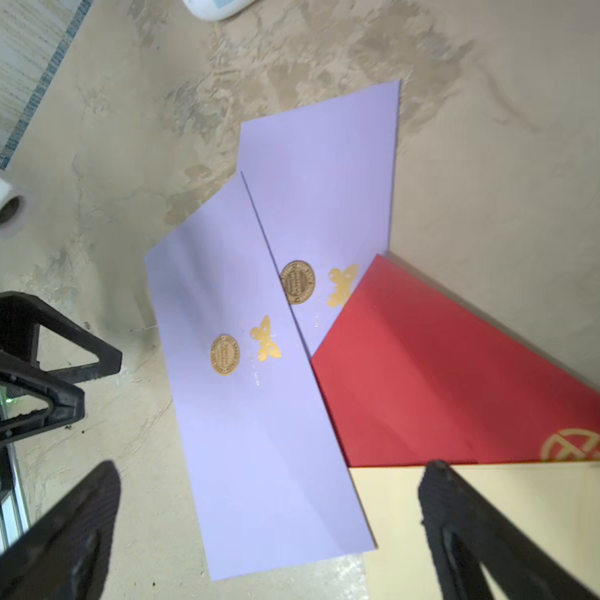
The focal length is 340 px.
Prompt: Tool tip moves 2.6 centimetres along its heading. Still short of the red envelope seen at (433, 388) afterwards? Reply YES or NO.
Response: YES

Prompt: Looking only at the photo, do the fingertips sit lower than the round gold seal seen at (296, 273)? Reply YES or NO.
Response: YES

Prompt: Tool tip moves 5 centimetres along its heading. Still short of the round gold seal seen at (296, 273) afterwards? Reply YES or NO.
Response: YES

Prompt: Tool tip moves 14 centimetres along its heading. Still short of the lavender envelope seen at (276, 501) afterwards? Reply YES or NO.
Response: NO

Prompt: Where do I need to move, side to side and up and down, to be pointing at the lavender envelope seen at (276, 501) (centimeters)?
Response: right 0.3, down 9.5

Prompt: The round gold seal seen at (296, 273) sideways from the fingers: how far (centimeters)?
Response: right 1.5

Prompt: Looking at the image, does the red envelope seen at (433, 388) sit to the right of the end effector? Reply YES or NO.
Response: YES

